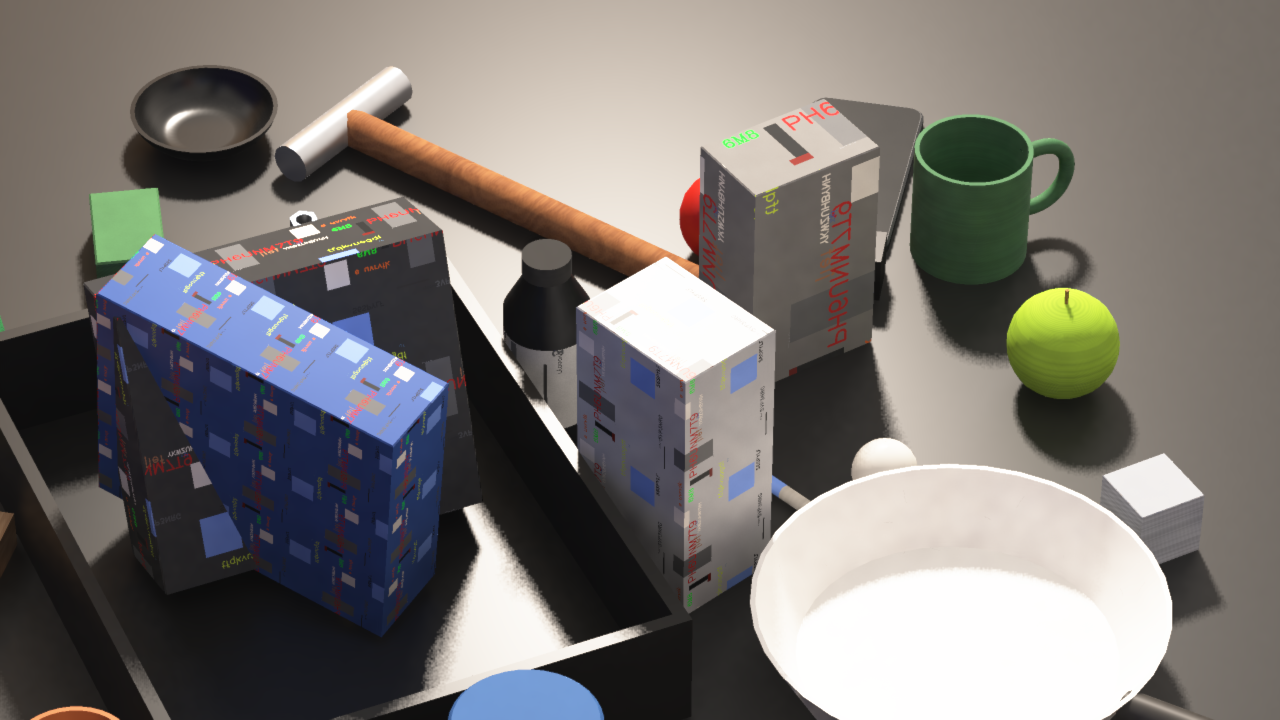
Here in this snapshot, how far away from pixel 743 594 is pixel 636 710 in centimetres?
13.3

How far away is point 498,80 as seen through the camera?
3016mm

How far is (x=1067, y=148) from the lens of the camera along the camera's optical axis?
112.46 inches

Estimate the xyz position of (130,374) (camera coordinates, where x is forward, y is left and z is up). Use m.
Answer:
(2.534, 0.288, -0.008)

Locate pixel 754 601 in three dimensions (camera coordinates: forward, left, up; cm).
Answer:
(255.2, -6.5, -13.7)

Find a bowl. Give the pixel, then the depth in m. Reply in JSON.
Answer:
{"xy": [204, 112], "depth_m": 2.981}

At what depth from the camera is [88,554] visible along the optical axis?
8.676 ft

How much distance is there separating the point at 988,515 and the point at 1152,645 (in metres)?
0.151

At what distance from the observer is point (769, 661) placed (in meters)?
2.579

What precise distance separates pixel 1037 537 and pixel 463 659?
1.139ft

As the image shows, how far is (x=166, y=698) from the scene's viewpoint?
2.550 meters

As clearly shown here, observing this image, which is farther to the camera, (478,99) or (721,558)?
(478,99)

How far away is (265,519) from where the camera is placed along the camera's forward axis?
101.24 inches

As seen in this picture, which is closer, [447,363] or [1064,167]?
[447,363]

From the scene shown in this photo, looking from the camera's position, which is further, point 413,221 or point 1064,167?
point 1064,167

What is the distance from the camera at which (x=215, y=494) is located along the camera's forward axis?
2580 mm

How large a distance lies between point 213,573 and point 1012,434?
500mm

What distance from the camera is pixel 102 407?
2587mm
